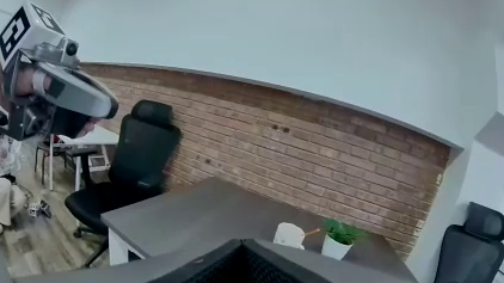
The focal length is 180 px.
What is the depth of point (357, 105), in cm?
82.1
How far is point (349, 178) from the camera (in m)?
0.965
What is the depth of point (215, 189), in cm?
100.1
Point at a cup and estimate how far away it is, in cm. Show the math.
Location: (289, 235)
Endpoints: (276, 231), (304, 238)
Span in the image = √((304 - 276)² + (238 - 231)²) = 29 px
Real span ≈ 9.8 cm
Distance from the camera = focal length · real span / span in the image = 180 · 9.8 / 29 = 60.8 cm
